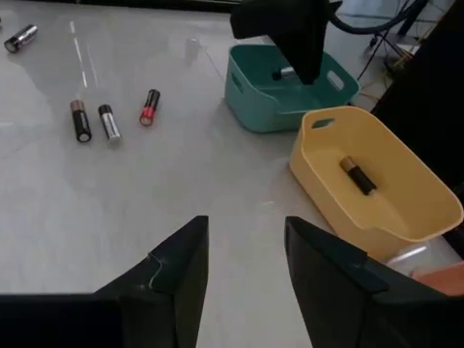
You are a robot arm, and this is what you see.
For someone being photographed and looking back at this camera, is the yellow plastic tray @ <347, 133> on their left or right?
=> left
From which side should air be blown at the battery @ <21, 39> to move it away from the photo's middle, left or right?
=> right
